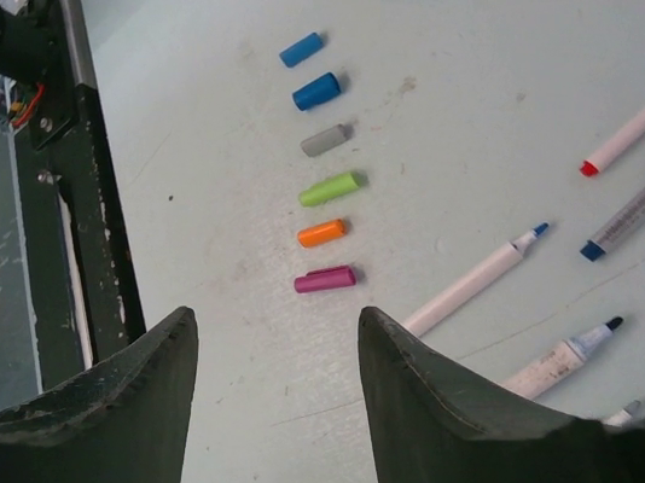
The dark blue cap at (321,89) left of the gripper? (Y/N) N
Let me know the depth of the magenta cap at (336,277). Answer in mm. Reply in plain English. In camera coordinates, the magenta cap at (336,277) has a depth of 332 mm.
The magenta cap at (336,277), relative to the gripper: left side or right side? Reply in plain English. Compared with the jaws, the magenta cap at (336,277) is off to the right.
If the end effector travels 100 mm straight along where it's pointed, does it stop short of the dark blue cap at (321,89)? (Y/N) Y
